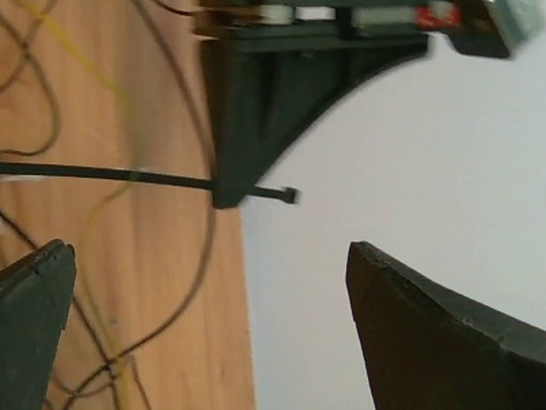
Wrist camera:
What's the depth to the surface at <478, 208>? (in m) 0.524 meters.
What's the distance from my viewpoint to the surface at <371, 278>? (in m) 0.132 meters.
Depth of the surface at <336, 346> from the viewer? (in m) 0.547 meters.
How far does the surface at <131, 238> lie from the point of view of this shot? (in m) 0.330 meters.
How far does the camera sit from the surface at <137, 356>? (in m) 0.323 meters.
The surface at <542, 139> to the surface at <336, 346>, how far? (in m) 0.277 meters.
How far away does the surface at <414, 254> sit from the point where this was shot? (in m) 0.535 meters.
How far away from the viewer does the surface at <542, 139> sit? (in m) 0.514 meters.
